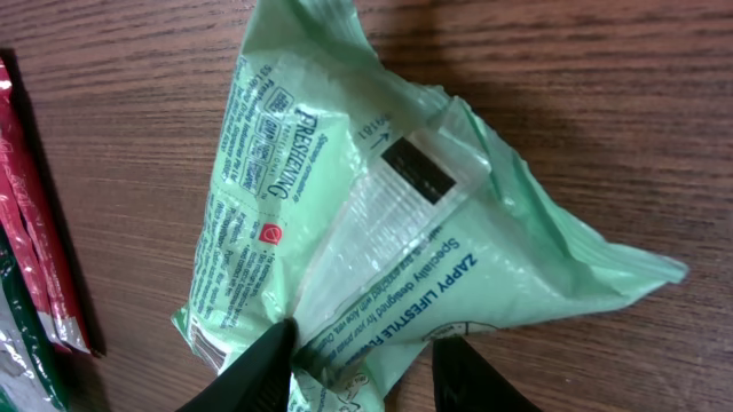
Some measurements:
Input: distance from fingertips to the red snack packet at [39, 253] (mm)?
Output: 163
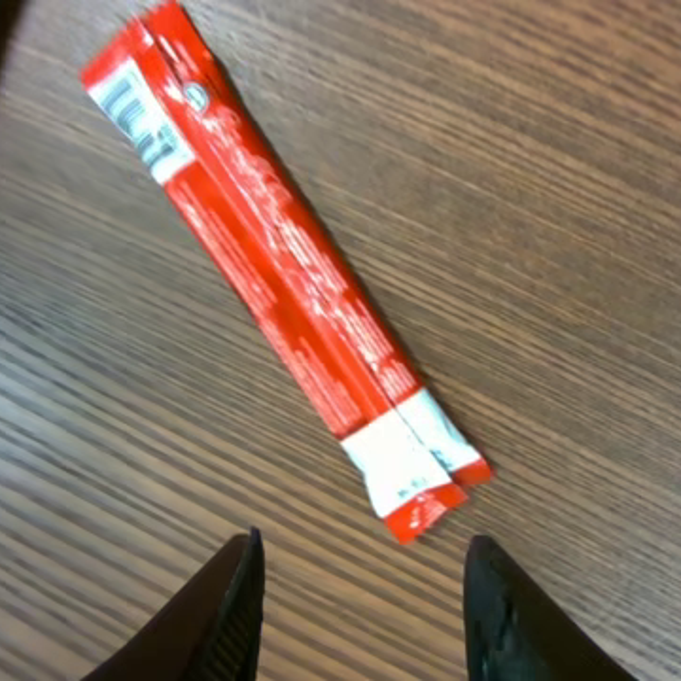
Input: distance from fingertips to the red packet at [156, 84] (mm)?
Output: 133
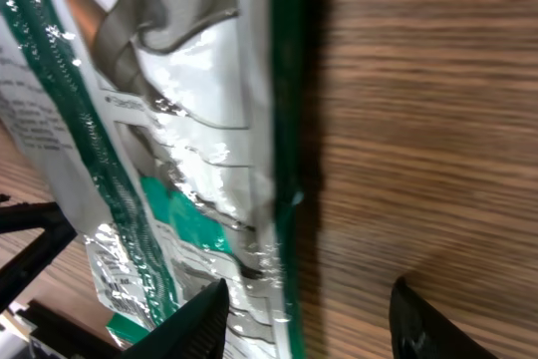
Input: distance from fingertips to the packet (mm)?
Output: 70
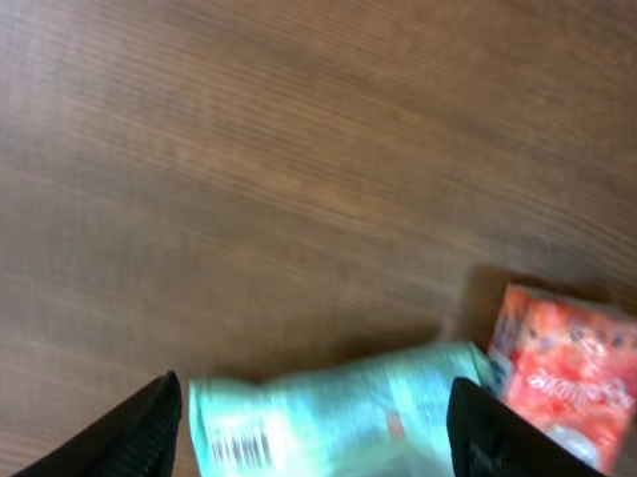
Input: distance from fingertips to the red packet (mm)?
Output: 117
